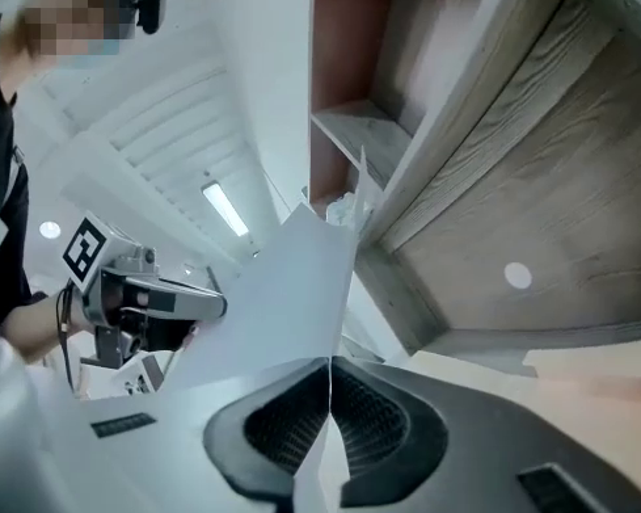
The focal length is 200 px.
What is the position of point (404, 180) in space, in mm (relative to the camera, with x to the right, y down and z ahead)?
(107, -99, 233)

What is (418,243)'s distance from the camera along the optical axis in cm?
44.2

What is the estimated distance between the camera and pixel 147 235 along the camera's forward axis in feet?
8.062

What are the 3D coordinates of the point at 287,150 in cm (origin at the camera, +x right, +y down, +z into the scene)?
(-17.9, -57.3, 98.8)

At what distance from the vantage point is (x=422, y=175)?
253 millimetres

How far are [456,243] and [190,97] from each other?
213.6 centimetres

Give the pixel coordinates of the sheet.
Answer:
[294,280]

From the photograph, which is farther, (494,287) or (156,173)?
(156,173)

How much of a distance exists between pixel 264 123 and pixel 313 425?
1.413 m

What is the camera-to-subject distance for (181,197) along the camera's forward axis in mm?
2131

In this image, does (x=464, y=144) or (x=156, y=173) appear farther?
(x=156, y=173)

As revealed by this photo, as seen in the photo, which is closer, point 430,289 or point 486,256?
point 486,256

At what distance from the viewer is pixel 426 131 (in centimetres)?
15.3

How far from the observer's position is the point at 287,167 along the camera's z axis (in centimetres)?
115.8

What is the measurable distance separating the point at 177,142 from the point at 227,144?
1.787 feet

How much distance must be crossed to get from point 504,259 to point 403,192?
20.7 centimetres

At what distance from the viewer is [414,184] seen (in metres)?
0.273

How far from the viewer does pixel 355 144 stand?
288 mm
